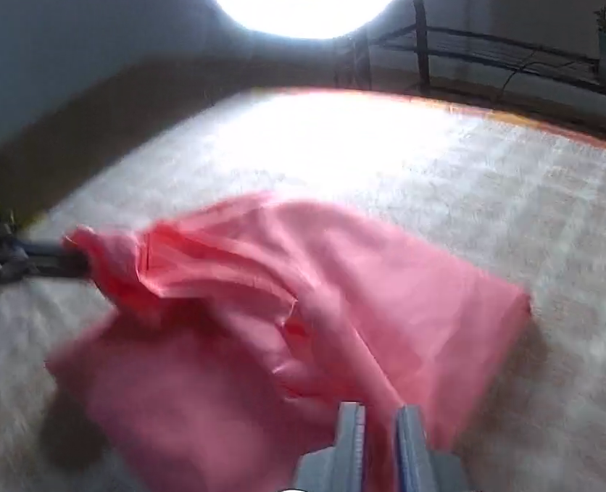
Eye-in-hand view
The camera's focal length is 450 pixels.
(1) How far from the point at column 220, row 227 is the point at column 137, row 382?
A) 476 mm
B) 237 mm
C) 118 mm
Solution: C) 118 mm
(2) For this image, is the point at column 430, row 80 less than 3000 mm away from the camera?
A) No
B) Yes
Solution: B) Yes
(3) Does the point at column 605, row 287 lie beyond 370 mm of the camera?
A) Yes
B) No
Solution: B) No
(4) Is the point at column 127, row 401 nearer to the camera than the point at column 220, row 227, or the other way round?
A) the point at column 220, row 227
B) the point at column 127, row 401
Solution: B) the point at column 127, row 401
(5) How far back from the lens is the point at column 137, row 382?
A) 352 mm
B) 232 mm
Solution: B) 232 mm
